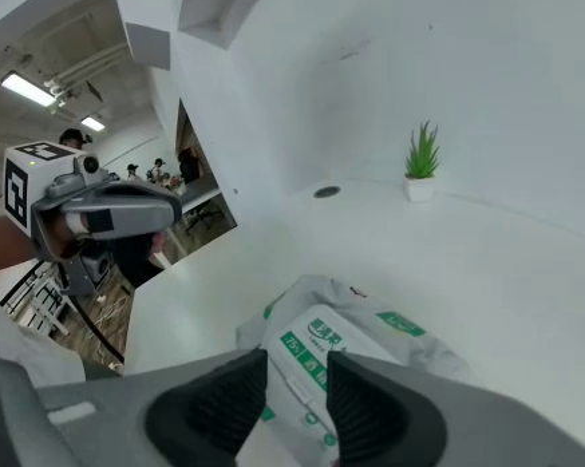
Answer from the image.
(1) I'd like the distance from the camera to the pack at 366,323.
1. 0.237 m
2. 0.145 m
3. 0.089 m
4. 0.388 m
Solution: 2
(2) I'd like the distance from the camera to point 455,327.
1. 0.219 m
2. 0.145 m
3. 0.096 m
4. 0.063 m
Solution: 2
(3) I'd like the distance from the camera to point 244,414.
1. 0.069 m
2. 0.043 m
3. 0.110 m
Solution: 1
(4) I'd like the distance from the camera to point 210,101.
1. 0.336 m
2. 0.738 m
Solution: 2
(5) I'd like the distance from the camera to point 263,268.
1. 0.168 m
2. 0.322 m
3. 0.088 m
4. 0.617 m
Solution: 2
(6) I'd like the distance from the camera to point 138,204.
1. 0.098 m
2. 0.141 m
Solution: 2
